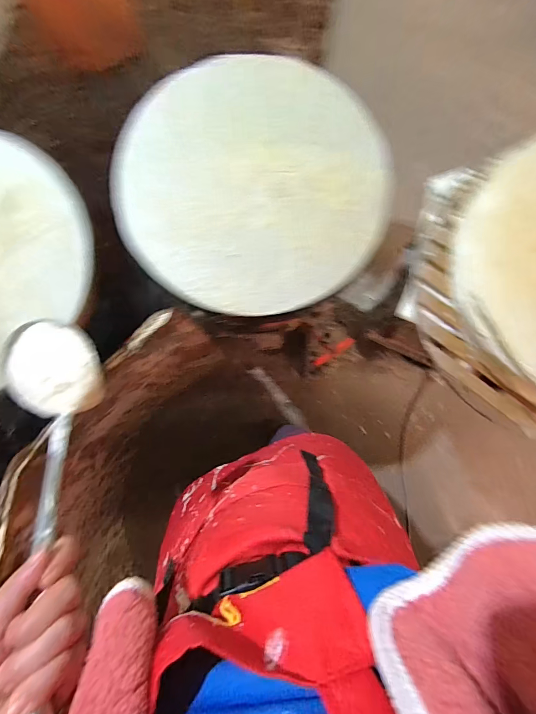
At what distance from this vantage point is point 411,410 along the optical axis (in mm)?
1369

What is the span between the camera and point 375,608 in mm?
213

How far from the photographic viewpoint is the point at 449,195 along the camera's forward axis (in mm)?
572

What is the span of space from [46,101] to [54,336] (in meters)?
0.58

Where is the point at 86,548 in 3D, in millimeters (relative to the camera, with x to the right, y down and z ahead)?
(-487, 513, 961)

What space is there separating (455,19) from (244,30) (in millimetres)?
1308

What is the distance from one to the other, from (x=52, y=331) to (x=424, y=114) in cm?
199.3

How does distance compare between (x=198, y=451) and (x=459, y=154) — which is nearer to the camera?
(x=198, y=451)

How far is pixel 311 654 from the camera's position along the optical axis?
0.21m

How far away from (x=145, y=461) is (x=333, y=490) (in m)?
0.96

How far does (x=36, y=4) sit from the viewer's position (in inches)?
20.19

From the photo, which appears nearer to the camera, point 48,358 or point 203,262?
point 48,358

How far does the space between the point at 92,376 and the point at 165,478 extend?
1.06 metres

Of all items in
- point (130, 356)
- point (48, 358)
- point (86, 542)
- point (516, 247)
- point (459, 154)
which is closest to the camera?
point (48, 358)

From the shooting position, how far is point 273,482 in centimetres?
51.3

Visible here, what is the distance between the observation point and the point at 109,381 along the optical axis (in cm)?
64.6

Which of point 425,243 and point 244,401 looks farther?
point 244,401

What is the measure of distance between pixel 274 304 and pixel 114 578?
3.676ft

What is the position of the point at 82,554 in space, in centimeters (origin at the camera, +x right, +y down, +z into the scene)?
(-48.5, 51.7, 93.5)

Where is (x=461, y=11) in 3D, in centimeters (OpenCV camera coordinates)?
(75.5, -135.0, 139.7)

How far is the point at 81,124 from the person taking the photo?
28.94 inches

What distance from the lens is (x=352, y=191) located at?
0.50 metres

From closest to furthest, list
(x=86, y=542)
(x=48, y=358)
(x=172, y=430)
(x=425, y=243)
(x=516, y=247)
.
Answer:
(x=48, y=358) < (x=516, y=247) < (x=425, y=243) < (x=86, y=542) < (x=172, y=430)
